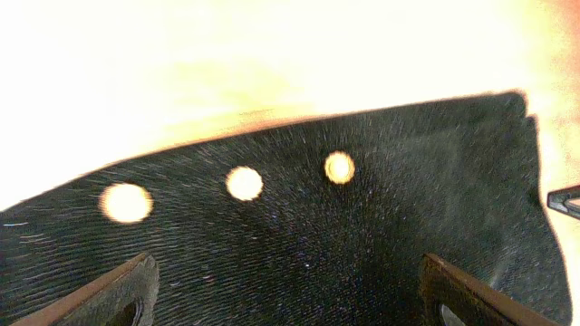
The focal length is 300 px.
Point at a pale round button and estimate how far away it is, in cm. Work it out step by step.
Location: (245, 185)
Edges: (226, 183), (262, 183)
Apparent size = 262 - 226 = 36 px
Physical size ≈ 2.7 cm
Depth = focal length × physical size / apparent size = 300 × 2.7 / 36 = 22.5 cm
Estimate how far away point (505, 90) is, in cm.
35.1
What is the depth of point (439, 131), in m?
0.298
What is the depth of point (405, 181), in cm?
27.7
